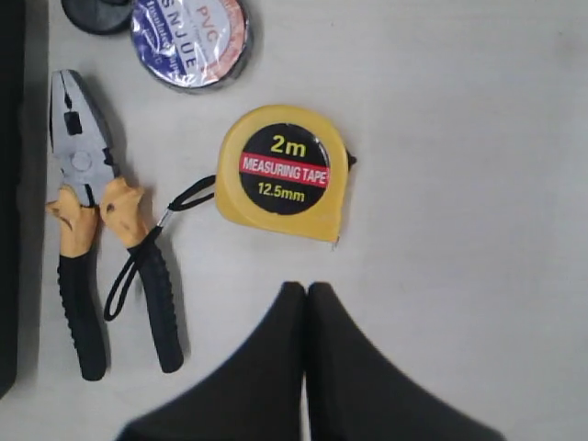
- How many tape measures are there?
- There is one tape measure.
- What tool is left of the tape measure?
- a pair of pliers
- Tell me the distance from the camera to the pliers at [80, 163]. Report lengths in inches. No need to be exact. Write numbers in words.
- eight inches
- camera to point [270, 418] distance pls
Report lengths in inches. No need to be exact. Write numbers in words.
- two inches
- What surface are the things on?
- They are on a plain, light grey or whitish surface.
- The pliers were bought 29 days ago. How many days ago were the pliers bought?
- 29 days ago
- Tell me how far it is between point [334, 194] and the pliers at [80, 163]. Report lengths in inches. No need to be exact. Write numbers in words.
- five inches
